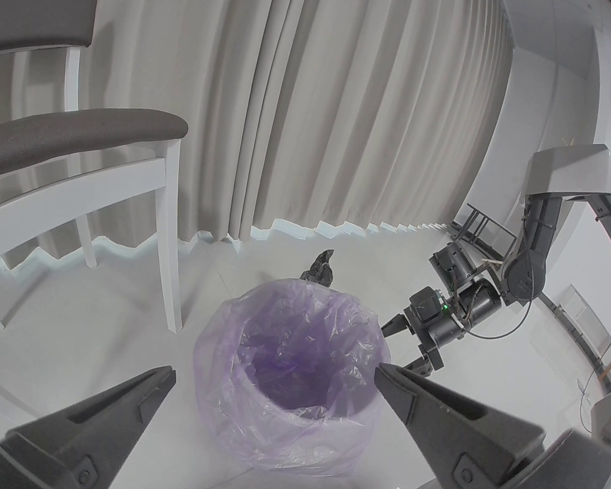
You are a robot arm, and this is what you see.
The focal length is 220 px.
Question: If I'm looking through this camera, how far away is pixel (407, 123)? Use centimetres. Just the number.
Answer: 104.0

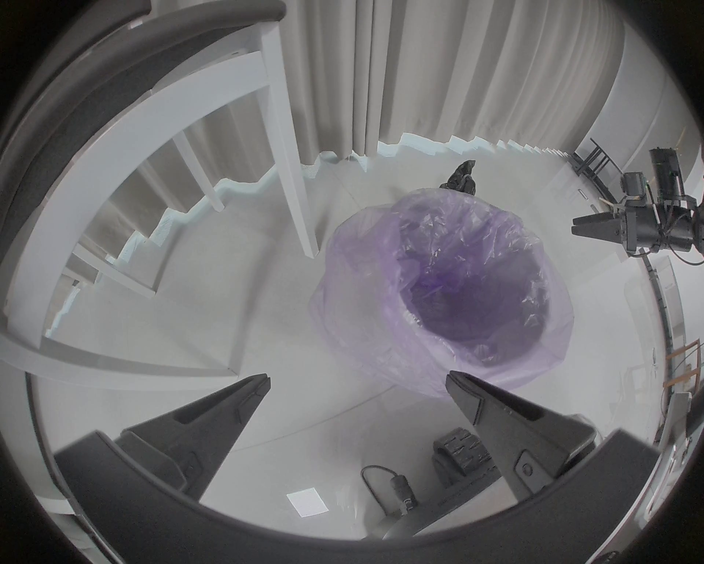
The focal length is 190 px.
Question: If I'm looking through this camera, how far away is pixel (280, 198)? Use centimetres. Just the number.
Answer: 54.0

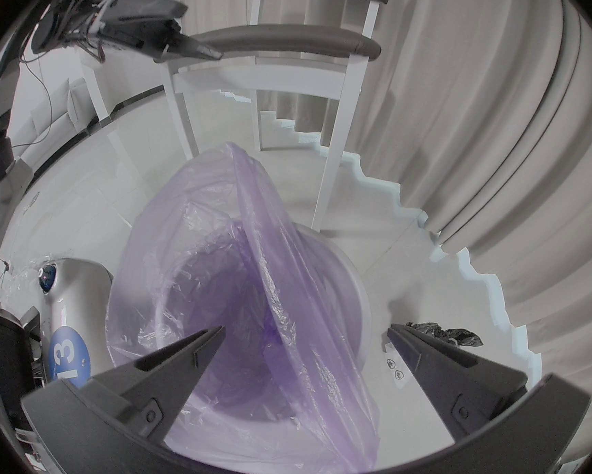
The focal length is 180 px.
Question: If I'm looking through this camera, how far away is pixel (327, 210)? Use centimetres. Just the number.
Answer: 56.8

